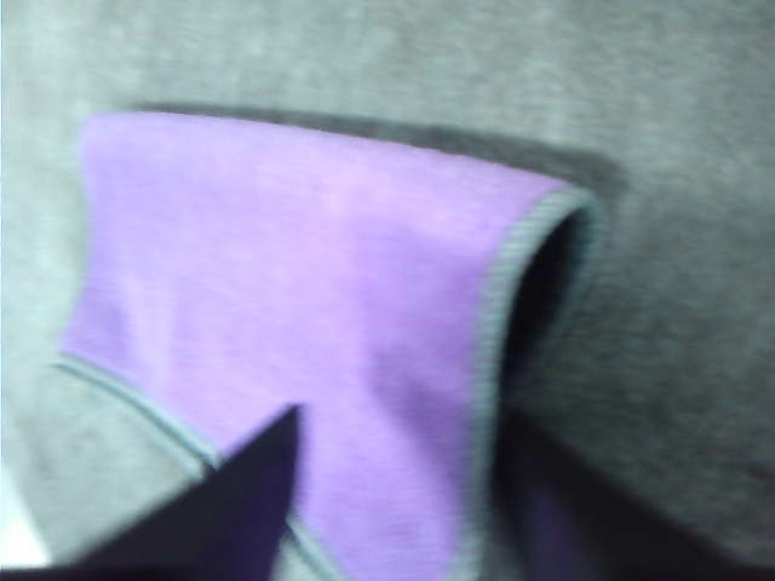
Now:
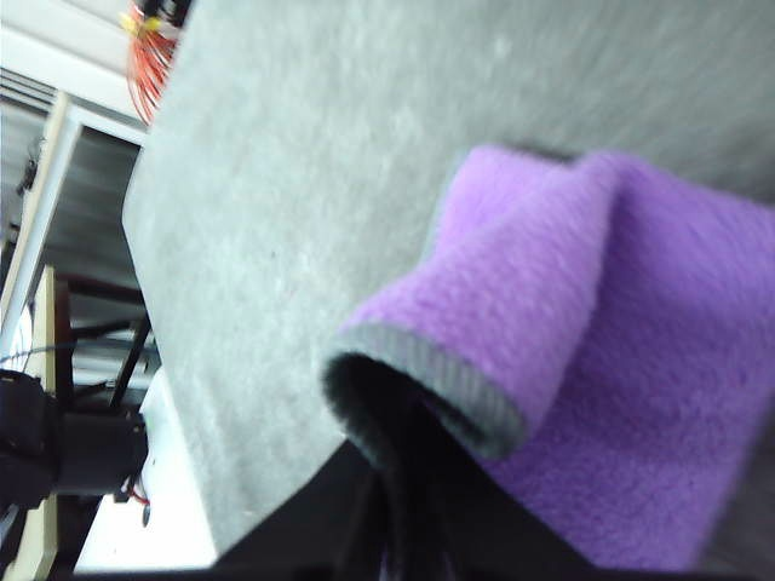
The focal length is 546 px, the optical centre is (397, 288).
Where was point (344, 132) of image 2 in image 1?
[39, 132]
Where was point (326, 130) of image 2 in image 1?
[28, 135]
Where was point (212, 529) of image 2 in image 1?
[32, 512]
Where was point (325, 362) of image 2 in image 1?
moved
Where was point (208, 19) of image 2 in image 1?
out of view
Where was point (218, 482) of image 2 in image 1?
[26, 471]
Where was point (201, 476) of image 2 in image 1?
[15, 475]
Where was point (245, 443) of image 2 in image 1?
[34, 427]
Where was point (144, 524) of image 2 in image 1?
out of view
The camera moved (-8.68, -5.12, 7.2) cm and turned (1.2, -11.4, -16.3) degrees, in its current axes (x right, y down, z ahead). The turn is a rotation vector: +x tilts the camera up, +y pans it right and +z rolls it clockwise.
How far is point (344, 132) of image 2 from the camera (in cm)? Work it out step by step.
Same point in image 1: (39, 132)
Lens distortion: small
Without the rotation = (39, 132) rotated by (-1.2, 11.4, 16.3) degrees = (227, 87)
Shift in x = 227 - 344 = -117 px
Pixels from centre = 227 - 397 = -170 px
Depth = (focal length * move right - pixels from centre * move ahead) / shift = (546 * (-8.68) - (-170) * 7.2) / (-117) = (-4739.28 - (-1224)) / (-117) = -3515.28 / (-117) = 30.0 cm
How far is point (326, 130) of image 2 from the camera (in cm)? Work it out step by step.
Same point in image 1: (28, 135)
Lens distortion: small
Without the rotation = (28, 135) rotated by (-1.2, 11.4, 16.3) degrees = (218, 88)
Shift in x = 218 - 326 = -108 px
Pixels from centre = 218 - 397 = -179 px
Depth = (focal length * move right - pixels from centre * move ahead) / shift = (546 * (-8.68) - (-179) * 7.2) / (-108) = (-4739.28 - (-1288.8)) / (-108) = -3450.48 / (-108) = 31.9 cm
